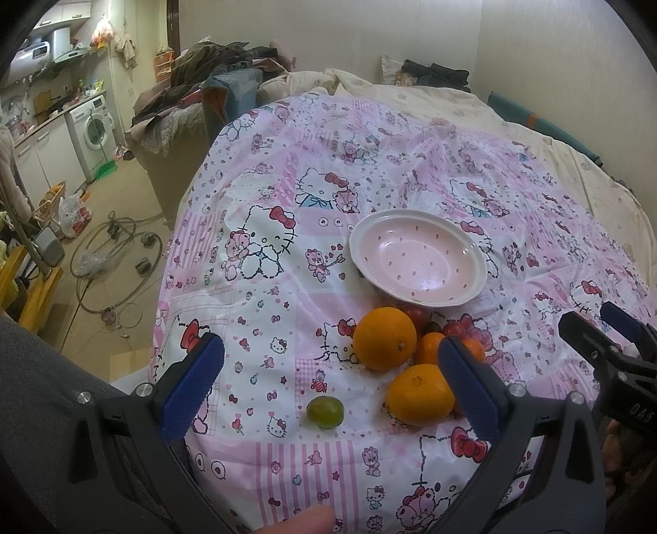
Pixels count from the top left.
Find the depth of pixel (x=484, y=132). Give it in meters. That's 0.837 m.
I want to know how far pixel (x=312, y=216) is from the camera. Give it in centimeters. Looks like 37.2 cm.
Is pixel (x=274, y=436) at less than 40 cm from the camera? yep
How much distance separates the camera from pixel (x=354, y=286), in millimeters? 306 mm, roughly.
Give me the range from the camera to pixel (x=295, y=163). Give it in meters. Roughly 0.469 m from the viewpoint.
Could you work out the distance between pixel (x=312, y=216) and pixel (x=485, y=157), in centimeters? They're about 60.4 cm apart.
